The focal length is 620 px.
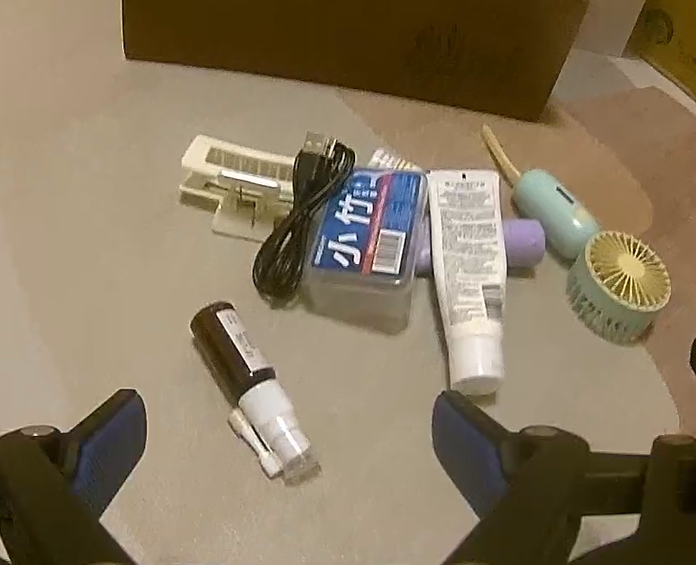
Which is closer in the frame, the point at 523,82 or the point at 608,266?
the point at 608,266

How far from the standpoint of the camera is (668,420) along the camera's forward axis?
1.079 feet

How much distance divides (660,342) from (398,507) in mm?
211

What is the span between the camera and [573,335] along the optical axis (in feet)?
1.170

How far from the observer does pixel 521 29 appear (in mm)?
418

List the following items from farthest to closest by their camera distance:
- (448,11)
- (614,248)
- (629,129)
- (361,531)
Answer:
(629,129) → (448,11) → (614,248) → (361,531)

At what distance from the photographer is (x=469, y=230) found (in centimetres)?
35.3

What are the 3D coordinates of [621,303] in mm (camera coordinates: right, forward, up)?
(159, 337, -14)

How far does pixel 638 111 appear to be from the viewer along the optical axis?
0.542 metres

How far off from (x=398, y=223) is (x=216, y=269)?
0.102 metres

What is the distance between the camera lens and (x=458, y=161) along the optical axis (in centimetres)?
43.7

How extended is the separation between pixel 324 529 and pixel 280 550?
22 mm

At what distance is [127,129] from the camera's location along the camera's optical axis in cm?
39.2

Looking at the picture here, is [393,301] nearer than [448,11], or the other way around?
[393,301]

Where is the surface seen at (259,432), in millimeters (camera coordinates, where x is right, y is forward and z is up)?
(-39, 273, -68)

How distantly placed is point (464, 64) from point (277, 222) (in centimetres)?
20.6

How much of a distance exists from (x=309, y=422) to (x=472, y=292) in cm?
10.9

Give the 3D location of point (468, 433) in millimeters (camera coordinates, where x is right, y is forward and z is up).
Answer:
(24, 116, -29)

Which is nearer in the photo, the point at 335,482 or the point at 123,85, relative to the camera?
the point at 335,482

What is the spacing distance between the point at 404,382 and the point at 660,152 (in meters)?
0.360

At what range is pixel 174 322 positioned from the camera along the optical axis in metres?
0.310

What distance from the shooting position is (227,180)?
1.126 feet

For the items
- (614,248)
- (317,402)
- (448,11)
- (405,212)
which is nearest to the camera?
(317,402)
